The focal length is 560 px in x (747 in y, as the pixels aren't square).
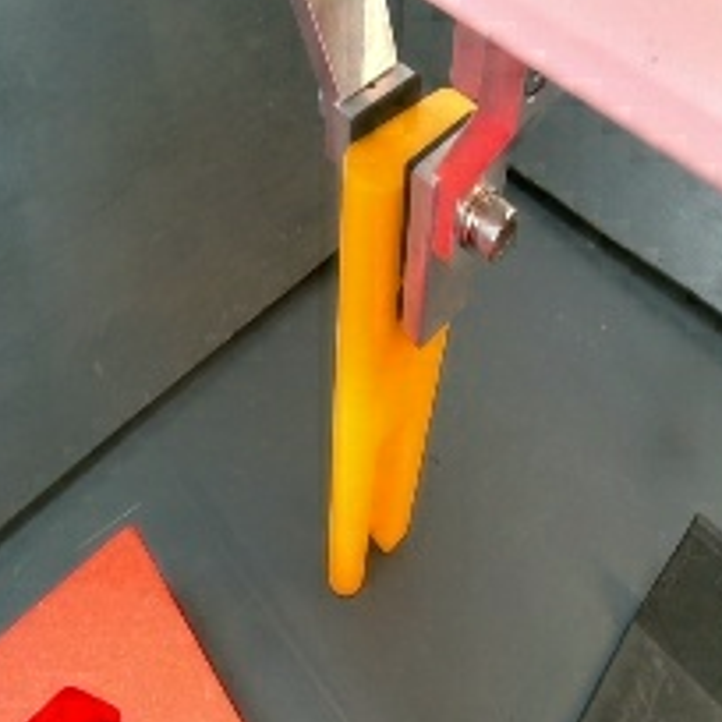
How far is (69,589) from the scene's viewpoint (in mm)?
179

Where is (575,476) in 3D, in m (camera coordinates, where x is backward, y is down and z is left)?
(-0.258, 0.041, -0.101)

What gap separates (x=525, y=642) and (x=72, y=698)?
16.5cm

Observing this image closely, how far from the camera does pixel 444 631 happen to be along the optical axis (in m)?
0.222

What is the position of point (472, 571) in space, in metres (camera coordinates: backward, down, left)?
(-0.235, 0.068, -0.048)

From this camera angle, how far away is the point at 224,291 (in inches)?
11.35

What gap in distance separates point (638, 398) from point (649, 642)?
10.1cm

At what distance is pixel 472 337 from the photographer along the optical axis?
11.83 inches

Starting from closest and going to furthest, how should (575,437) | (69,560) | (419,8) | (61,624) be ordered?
(61,624), (69,560), (575,437), (419,8)

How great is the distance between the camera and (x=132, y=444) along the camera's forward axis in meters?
0.266

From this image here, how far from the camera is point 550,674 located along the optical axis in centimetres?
21.4

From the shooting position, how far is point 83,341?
9.97 inches

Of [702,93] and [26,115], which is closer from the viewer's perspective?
[702,93]

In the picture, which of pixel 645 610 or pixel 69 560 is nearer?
pixel 645 610

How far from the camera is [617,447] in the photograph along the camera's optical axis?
26.6 centimetres

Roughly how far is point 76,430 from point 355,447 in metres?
0.147

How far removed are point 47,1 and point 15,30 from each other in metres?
0.017

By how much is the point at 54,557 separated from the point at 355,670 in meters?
0.136

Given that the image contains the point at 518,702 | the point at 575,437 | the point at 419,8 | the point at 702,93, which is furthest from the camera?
the point at 419,8

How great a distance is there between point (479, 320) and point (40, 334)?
0.709 feet

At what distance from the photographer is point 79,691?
16.5cm

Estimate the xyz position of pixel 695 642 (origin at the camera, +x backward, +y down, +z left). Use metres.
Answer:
(-0.206, 0.081, -0.128)

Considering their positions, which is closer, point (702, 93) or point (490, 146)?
point (702, 93)
